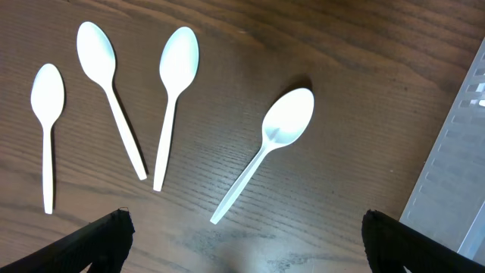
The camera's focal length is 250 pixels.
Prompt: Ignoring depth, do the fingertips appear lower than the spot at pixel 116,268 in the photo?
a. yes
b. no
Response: b

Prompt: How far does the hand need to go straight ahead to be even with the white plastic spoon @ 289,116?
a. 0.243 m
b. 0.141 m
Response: b

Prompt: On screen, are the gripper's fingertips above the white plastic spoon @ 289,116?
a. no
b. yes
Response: a

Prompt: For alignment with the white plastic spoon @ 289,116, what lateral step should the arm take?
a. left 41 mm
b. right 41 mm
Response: b

